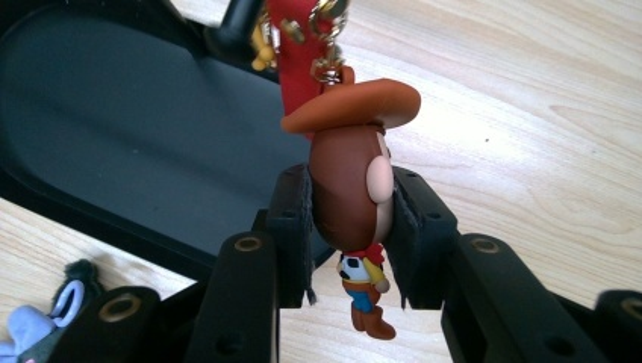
Operator: How far back from the spot at (474, 289) is the cowboy figure keychain seen at (349, 188) along the optical axis? Measure in centimetres. A rough figure will do. Digits only.
Robot: 3
Operator: The spot at (476, 201) — depth? Measure in centimetres. A rough figure will do. Digits only.
Robot: 23
Operator: Seen from the camera, which is farther off, the spot at (193, 220) or the spot at (120, 348)?
Robot: spot at (193, 220)
Operator: In this picture, how far from the camera is the spot at (279, 161)? Measure in centimetres. A rough figure will do. Digits only.
Robot: 24
